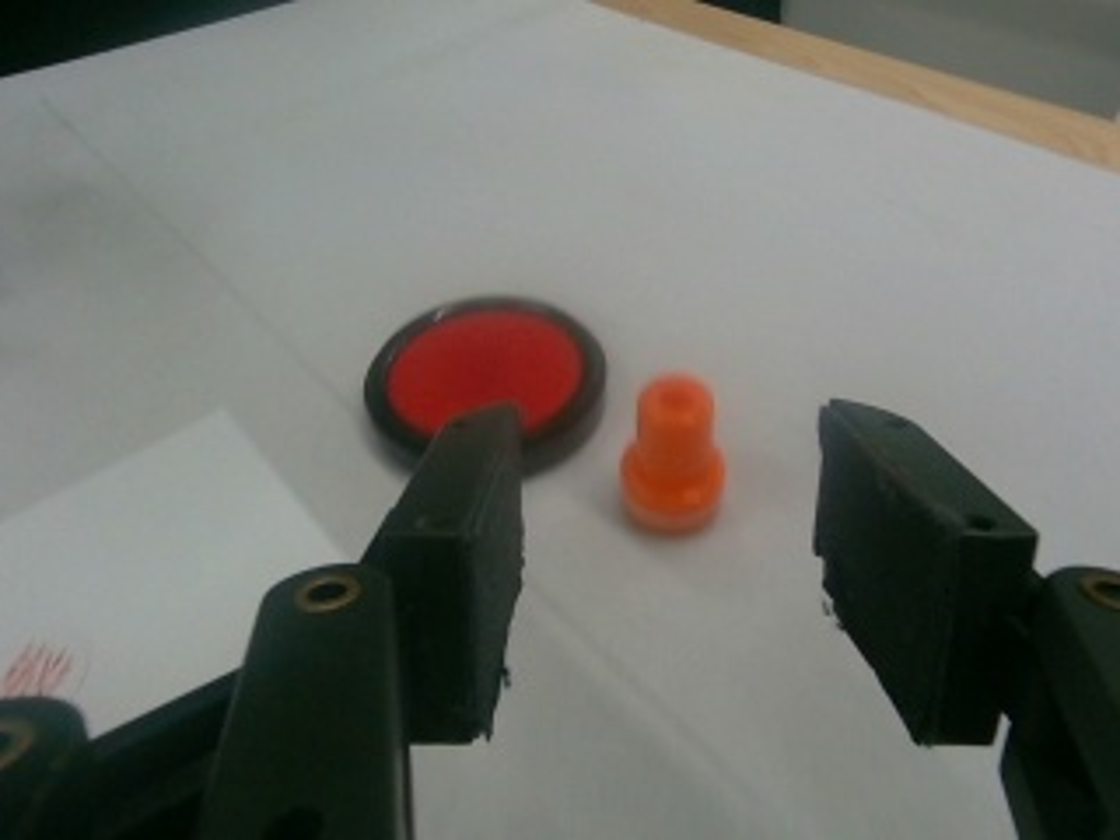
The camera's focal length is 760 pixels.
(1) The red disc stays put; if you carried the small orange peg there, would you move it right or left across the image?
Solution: left
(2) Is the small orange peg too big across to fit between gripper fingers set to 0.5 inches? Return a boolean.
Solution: true
